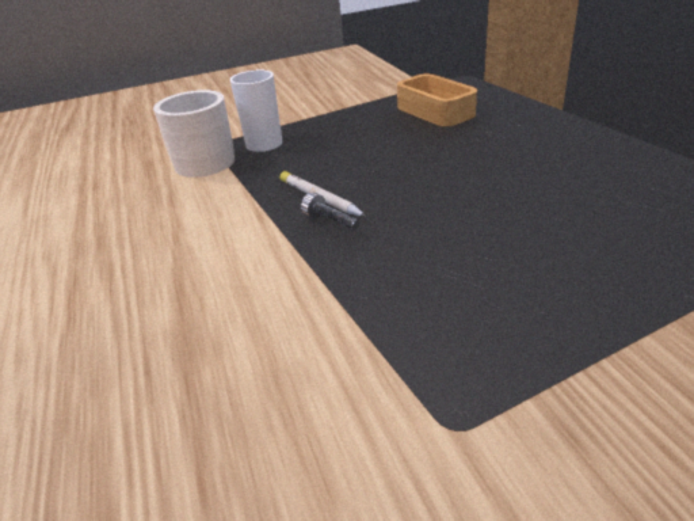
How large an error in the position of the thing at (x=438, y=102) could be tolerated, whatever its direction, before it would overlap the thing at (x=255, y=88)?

About 13.2 cm

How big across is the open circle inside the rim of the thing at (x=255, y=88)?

About 3.6 cm

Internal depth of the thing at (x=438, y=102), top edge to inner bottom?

About 2.0 cm

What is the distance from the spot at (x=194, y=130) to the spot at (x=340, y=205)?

About 15.1 cm

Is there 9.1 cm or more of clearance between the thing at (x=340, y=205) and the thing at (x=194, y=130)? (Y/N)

N

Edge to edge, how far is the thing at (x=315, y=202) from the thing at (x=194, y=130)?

About 12.3 cm

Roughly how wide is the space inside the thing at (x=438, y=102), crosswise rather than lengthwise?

About 3.6 cm

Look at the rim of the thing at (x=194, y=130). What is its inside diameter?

About 5.1 cm

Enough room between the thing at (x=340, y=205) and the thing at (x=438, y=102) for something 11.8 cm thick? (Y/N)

Y

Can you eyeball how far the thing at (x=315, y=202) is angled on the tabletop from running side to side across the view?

About 45 deg

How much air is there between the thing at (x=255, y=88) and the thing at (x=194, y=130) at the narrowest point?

About 1.3 cm

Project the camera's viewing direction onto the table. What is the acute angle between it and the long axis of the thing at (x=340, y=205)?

About 38 deg

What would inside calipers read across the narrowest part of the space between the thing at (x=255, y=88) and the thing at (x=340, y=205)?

About 6.8 cm

